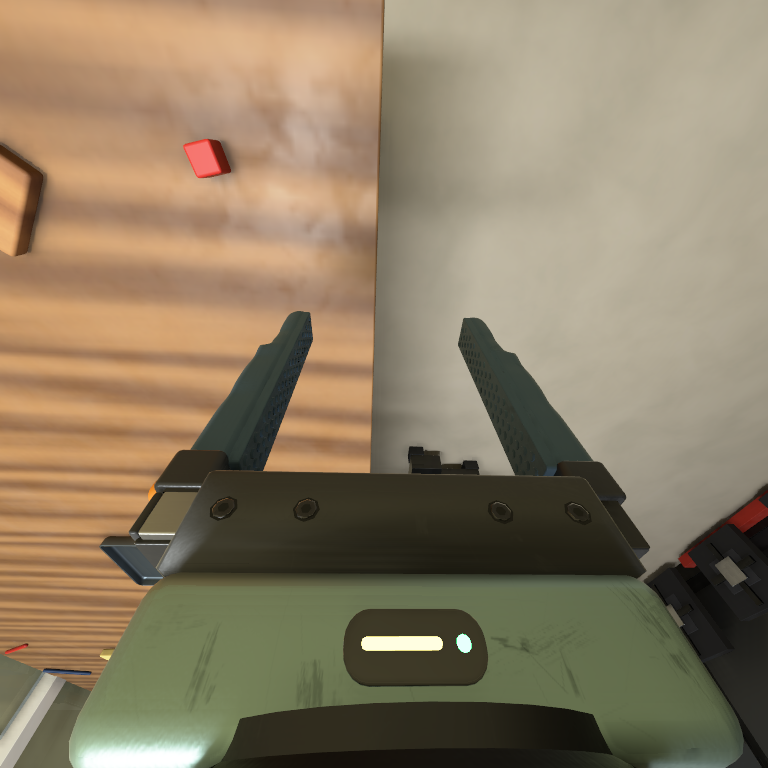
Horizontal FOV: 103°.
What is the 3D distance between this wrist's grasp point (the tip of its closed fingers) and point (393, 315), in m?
0.954

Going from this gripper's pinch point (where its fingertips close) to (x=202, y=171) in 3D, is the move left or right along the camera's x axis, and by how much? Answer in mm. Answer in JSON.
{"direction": "left", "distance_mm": 125}

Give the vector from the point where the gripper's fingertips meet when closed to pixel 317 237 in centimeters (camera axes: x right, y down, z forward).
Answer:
(-5.6, -9.0, 8.2)

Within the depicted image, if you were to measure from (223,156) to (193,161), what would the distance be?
0.067 ft

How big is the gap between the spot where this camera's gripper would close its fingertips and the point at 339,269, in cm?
12.6

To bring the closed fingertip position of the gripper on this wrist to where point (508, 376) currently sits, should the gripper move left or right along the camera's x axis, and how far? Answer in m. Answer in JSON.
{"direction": "right", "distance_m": 0.046}

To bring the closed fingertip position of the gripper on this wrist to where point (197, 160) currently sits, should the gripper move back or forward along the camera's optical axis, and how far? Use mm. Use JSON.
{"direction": "forward", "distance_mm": 36}

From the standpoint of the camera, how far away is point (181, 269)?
0.261 meters

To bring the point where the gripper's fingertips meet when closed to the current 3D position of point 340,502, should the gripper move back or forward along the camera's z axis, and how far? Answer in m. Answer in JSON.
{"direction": "back", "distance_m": 0.107}

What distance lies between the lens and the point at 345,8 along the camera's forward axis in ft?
0.578

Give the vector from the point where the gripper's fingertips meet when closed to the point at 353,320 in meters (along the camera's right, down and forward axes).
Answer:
(-0.031, -0.031, 0.125)

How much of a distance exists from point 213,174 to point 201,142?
0.017 metres

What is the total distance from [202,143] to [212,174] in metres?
0.017

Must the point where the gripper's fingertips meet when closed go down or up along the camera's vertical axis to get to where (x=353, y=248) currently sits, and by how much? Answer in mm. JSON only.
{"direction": "up", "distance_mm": 83}

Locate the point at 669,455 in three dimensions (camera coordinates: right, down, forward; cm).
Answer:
(146.7, 36.7, 155.4)

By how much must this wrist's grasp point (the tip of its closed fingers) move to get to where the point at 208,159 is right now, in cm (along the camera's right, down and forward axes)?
(-11.9, -12.0, 3.6)

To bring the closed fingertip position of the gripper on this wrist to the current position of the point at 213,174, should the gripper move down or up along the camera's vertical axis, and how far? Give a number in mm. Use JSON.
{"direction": "up", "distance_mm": 113}

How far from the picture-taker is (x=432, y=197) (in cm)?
88.1

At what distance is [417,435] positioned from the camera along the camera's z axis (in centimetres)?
145.4

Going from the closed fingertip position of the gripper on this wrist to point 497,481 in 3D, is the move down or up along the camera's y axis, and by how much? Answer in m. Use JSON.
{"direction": "down", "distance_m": 0.051}
